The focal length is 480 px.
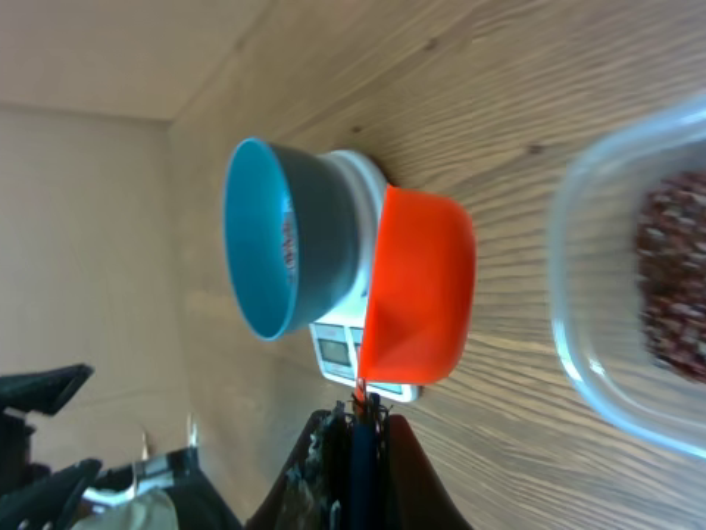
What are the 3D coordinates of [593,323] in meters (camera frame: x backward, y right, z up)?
(-0.253, 0.131, -0.032)

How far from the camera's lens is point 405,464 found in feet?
0.23

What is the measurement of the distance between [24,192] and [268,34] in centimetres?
65.2

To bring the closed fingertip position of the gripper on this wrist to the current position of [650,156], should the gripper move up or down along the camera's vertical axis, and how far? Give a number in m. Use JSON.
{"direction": "up", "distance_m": 0.074}

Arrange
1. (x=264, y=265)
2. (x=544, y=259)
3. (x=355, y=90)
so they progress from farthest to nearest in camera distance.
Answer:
(x=264, y=265), (x=355, y=90), (x=544, y=259)

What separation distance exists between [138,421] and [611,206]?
1102 mm

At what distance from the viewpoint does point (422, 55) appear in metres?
0.36

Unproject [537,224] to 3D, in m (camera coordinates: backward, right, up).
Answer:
(-0.283, 0.112, 0.024)

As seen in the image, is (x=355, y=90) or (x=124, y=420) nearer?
(x=355, y=90)

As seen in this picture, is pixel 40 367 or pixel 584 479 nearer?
pixel 584 479

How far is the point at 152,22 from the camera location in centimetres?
62.5

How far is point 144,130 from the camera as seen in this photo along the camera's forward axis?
3.486 feet

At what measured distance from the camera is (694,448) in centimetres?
21.5

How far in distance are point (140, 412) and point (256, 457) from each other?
0.43m

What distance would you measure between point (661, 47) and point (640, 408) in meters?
0.18

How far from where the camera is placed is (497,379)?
0.32 metres

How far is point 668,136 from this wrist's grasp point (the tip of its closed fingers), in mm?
144

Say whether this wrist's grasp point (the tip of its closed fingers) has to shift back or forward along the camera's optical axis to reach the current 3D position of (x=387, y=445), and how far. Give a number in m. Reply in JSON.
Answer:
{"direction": "back", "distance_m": 0.018}

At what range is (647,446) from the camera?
0.24 m

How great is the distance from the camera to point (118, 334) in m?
1.04

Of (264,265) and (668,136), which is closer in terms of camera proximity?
(668,136)

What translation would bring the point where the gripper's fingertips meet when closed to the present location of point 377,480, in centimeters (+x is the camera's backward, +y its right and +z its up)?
(1.9, 0.0, 0.0)

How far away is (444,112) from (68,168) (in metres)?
0.91

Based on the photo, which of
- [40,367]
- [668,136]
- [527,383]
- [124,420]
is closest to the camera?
[668,136]

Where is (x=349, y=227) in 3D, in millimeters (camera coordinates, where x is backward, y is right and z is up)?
(-367, -2, 29)

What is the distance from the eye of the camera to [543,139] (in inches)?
10.79

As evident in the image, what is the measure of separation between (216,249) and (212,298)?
101mm
